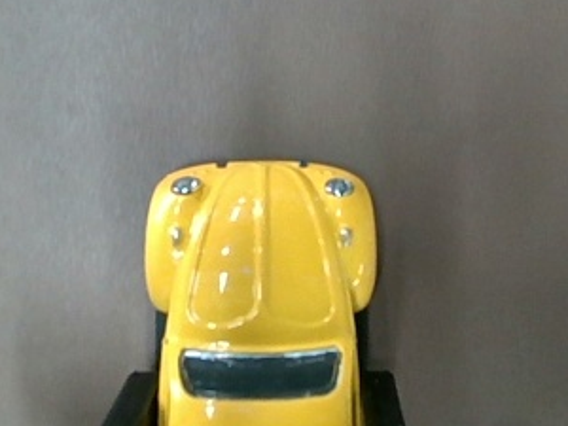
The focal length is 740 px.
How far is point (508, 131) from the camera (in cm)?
16.7
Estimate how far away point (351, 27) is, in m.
0.166
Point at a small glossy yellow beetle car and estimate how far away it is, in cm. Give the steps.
Pixel: (258, 381)
Edge pixels: (161, 370), (358, 370)
Size in the image = 358 - 161 = 197 px
True size ≈ 3.7 cm
Depth = focal length * true size / size in the image = 740 * 3.7 / 197 = 13.9 cm
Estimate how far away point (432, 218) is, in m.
0.167
